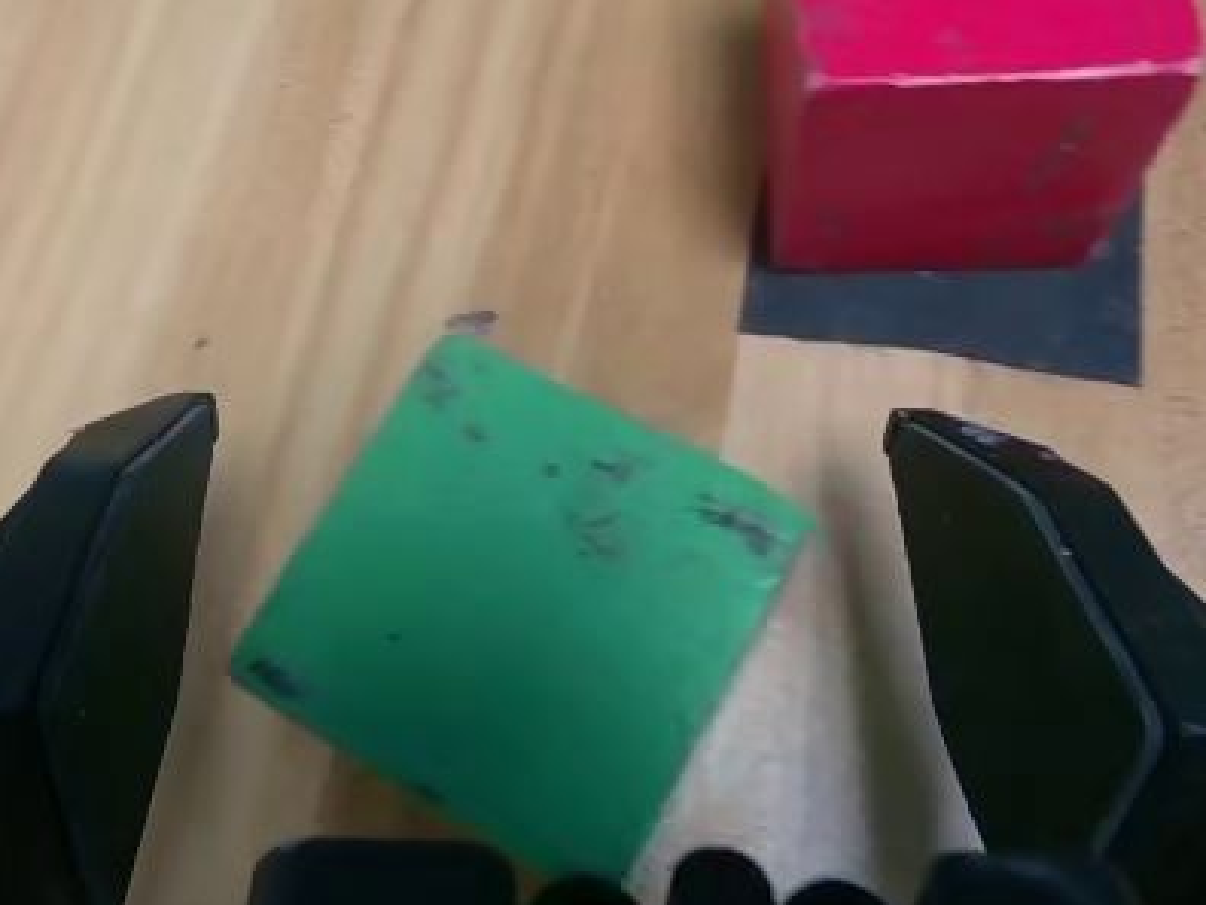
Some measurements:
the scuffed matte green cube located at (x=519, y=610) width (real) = 3.9cm
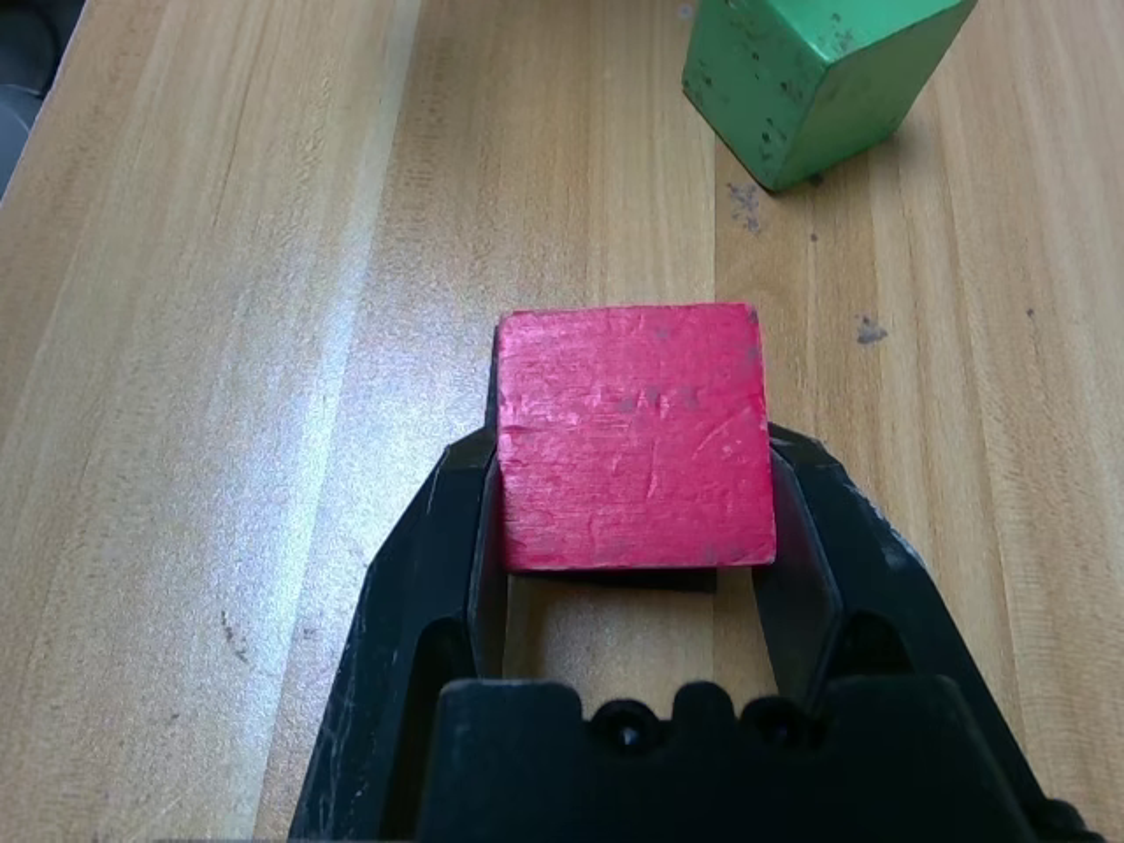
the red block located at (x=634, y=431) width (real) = 4.2cm
